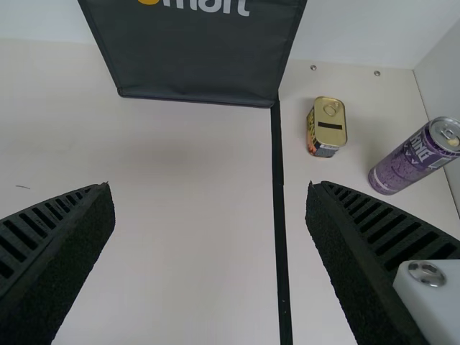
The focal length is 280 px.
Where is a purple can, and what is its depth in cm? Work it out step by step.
Location: (406, 165)
Edges: (407, 139), (427, 175)
Apparent size = √((427 - 407)² + (175 - 139)²) = 41 px
Actual size ≈ 5.7 cm
Distance = focal length · actual size / apparent size = 280 · 5.7 / 41 = 38.9 cm
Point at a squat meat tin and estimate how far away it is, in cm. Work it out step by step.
Location: (327, 129)
Edges: (326, 97), (326, 157)
Apparent size = 157 - 97 = 60 px
Actual size ≈ 10.8 cm
Distance = focal length · actual size / apparent size = 280 · 10.8 / 60 = 50.4 cm
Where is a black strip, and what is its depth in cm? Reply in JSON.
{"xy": [279, 173], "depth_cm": 48.5}
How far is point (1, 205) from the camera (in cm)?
42.8
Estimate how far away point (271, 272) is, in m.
0.41
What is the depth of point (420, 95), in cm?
58.8
